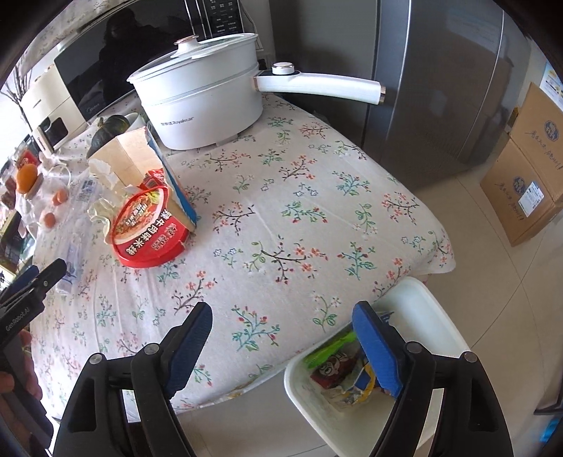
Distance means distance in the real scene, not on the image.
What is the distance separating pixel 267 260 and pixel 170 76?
0.283m

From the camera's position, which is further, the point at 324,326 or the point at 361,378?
the point at 361,378

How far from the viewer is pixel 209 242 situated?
24.7cm

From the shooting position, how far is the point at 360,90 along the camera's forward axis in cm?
24.5

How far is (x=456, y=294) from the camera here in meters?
0.466

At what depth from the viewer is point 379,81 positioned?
27.9 cm

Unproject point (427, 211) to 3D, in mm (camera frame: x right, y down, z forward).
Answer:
(195, -48, 242)

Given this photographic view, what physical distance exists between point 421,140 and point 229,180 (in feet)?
1.434

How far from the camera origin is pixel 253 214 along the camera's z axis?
25.9cm

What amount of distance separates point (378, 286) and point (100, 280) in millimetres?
373

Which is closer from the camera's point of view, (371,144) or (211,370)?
(211,370)

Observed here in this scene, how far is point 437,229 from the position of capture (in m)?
0.229

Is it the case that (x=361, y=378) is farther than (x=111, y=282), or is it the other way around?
(x=361, y=378)

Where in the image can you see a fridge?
[439, 70]

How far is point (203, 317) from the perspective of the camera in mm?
101

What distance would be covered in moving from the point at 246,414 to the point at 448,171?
3.174ft

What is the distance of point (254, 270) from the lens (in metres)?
0.226

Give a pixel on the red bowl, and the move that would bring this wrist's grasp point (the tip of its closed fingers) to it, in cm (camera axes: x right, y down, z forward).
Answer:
(147,229), offset (-17.3, -6.0, 10.8)

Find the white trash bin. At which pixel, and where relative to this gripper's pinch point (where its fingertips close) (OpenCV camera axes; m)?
(432, 316), offset (0.209, 0.060, 0.110)

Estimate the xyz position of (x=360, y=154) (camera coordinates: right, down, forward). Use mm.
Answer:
(117, -140, 292)
